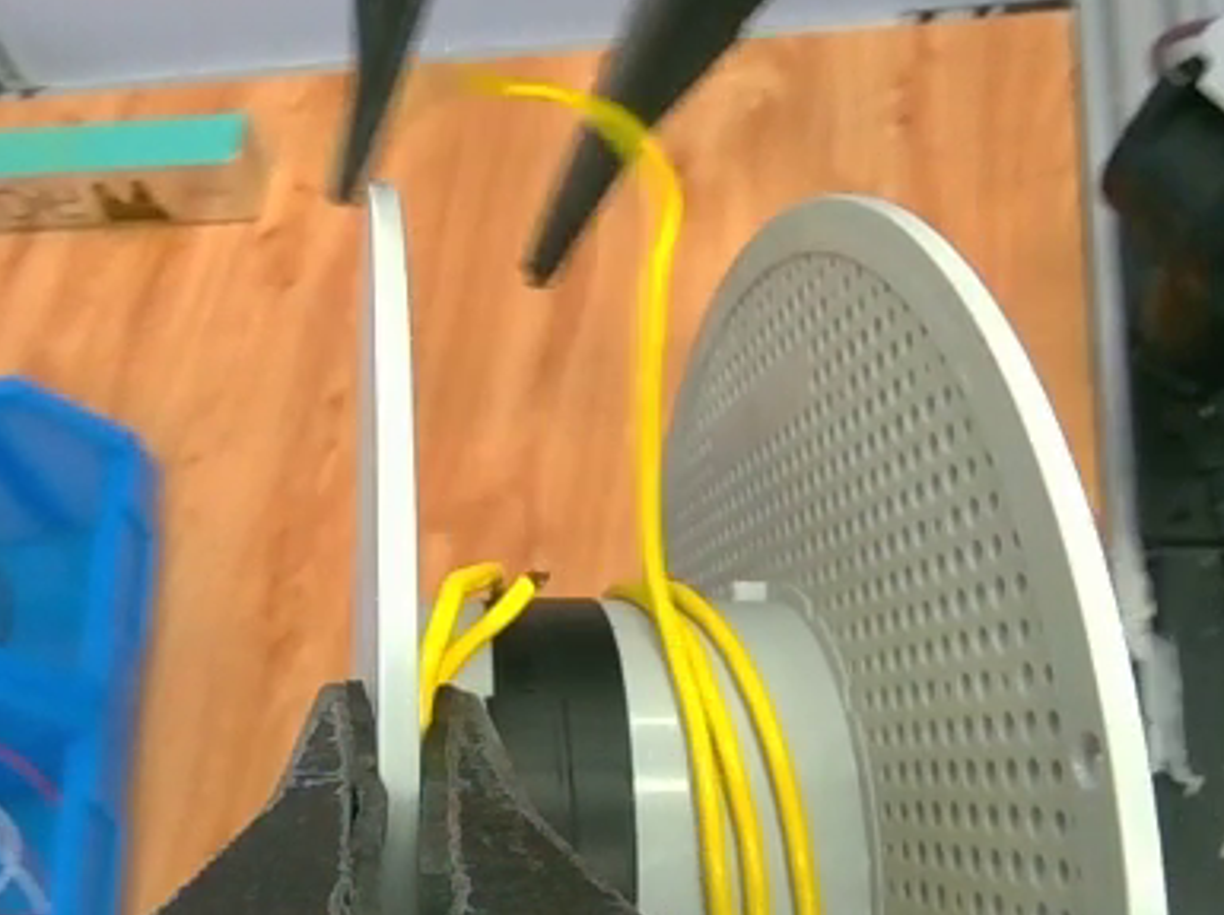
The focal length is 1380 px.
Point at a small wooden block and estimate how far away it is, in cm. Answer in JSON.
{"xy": [163, 166], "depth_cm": 80.6}
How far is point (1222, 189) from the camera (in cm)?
49.7
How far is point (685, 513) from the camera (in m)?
0.23
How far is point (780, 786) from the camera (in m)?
0.17
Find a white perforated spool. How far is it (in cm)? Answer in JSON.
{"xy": [875, 490], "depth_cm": 16.0}
